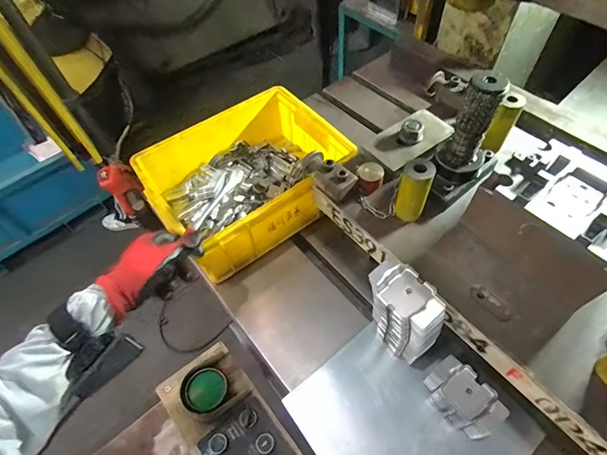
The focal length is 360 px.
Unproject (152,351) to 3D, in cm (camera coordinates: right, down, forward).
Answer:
(-64.0, 53.0, 153.2)

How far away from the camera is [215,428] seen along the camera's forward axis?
24.50 inches

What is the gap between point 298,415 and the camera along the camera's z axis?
515 mm

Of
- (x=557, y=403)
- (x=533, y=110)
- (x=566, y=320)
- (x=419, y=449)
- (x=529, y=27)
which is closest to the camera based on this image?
(x=557, y=403)

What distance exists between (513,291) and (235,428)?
0.501 meters

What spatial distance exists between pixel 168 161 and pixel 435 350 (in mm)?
584

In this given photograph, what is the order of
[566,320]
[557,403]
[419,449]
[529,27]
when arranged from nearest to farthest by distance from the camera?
[557,403]
[566,320]
[419,449]
[529,27]

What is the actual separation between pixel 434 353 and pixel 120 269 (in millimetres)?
465

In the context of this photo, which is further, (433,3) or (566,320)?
(433,3)

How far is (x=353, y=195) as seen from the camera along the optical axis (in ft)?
1.886

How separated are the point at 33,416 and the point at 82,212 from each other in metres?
1.888

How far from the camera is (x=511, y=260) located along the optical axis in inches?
18.90

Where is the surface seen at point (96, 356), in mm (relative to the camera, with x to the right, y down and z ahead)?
(-216, 135, 379)

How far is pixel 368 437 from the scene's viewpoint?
0.504 m

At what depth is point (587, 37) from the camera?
1332 millimetres

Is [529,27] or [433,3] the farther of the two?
[433,3]

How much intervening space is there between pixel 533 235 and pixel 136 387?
63.08 inches

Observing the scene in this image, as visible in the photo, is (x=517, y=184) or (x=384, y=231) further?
(x=384, y=231)

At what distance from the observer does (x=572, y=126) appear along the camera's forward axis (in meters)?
0.715

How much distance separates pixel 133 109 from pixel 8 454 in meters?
2.419

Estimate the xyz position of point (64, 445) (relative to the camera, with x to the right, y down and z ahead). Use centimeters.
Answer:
(-93.9, 85.9, 142.7)

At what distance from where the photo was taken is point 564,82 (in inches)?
56.22

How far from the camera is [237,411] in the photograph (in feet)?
2.100
